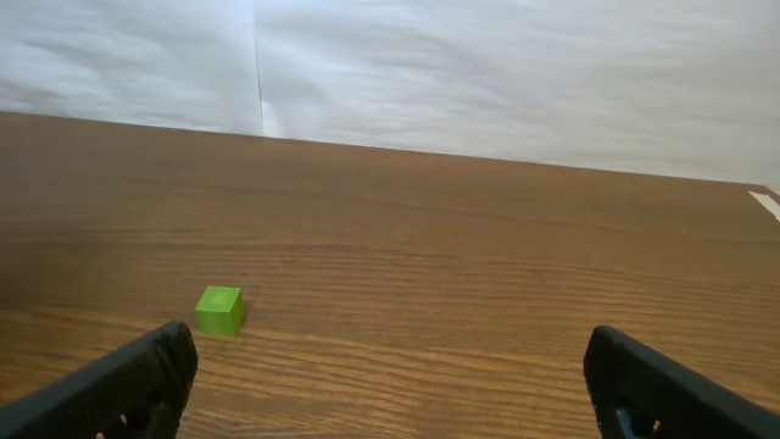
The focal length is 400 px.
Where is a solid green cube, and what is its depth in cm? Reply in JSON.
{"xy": [221, 309], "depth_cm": 29.7}
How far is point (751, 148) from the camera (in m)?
0.604
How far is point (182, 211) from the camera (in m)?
0.446
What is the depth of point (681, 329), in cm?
35.0
